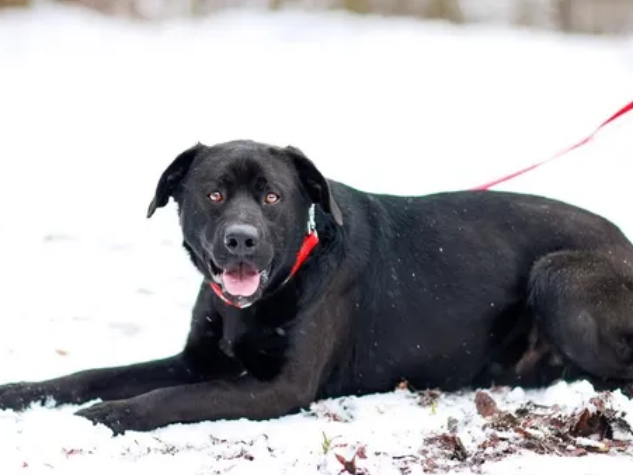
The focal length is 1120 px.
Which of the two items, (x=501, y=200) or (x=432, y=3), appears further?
(x=432, y=3)

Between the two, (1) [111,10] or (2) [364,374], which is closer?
(2) [364,374]

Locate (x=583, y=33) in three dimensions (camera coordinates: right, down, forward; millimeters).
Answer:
(3433, -2630, 14379)

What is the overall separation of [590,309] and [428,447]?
1414 mm

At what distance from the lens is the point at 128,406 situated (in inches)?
173

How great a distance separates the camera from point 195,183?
4.74 m

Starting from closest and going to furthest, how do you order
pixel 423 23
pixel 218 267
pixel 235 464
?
pixel 235 464
pixel 218 267
pixel 423 23

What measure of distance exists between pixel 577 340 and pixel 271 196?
1507 millimetres

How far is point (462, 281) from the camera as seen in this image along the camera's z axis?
512 centimetres

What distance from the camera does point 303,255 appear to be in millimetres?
4802

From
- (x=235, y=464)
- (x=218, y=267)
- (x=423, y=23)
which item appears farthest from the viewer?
(x=423, y=23)

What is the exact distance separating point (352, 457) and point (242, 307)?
127 centimetres

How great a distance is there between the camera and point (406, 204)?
17.4 feet

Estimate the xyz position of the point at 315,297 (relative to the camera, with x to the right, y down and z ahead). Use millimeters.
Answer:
(-6, 257, 4837)

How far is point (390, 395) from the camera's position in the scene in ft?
16.3

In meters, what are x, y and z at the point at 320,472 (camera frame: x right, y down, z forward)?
(0.01, 0.73, 3.50)

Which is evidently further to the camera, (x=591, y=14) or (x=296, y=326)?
(x=591, y=14)

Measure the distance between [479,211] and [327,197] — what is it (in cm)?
94

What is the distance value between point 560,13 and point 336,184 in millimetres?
10353

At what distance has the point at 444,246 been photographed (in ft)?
17.0

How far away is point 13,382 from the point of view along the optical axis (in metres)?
4.92

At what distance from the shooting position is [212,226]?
4.60 metres

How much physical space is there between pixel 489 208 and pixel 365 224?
649 millimetres
